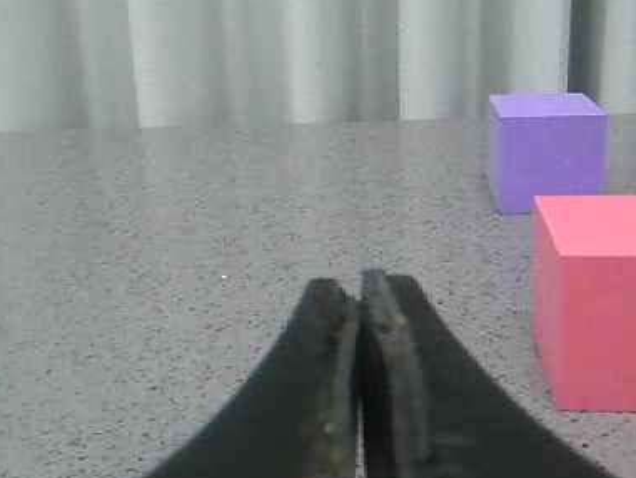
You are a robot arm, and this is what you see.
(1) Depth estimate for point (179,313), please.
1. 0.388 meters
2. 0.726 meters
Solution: 1
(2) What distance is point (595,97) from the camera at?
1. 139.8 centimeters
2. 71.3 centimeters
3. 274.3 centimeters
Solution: 2
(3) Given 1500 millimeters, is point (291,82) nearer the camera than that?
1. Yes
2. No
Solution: 1
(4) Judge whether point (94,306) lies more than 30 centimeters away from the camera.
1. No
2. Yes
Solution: 2
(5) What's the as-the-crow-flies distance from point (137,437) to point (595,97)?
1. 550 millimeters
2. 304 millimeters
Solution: 1
